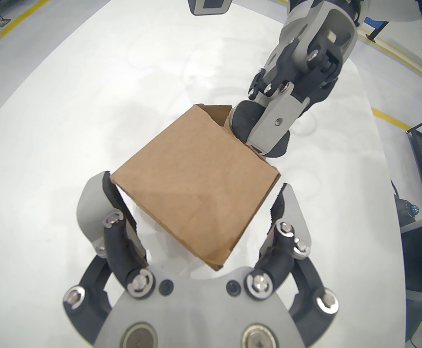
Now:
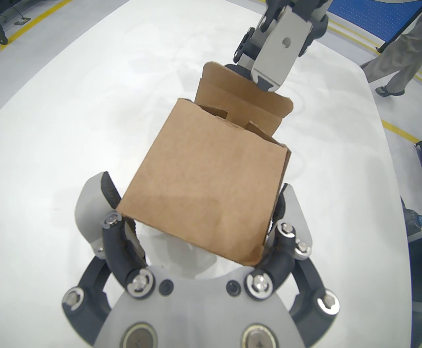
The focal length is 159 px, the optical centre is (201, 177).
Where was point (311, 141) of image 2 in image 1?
[305, 146]
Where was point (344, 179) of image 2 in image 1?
[339, 183]
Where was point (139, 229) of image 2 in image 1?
hidden
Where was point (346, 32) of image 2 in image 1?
hidden
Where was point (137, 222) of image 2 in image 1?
hidden
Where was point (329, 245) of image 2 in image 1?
[325, 254]
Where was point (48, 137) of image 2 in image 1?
[31, 162]
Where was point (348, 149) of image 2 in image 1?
[342, 151]
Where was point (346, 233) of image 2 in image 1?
[342, 240]
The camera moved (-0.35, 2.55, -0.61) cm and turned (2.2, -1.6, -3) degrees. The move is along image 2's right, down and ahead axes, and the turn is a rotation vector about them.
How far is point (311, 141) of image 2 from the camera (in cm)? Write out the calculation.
Match in image 1: (305, 146)
Lens distortion: small
Without the rotation = (305, 146) rotated by (-2.2, 1.6, 3) degrees = (312, 157)
Disparity in y = 157 - 141 = 16 px
Pixels from centre = 157 - 177 = -20 px
Depth = (focal length * move down - pixels from centre * move ahead) / disparity = (159 * 2.55 - (-20) * (-0.61)) / 16 = (405.45 - 12.2) / 16 = 393.25 / 16 = 24.6 cm
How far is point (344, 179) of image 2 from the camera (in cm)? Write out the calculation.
Match in image 1: (339, 183)
Lens distortion: too large to triangulate
Depth ≈ 22.4 cm
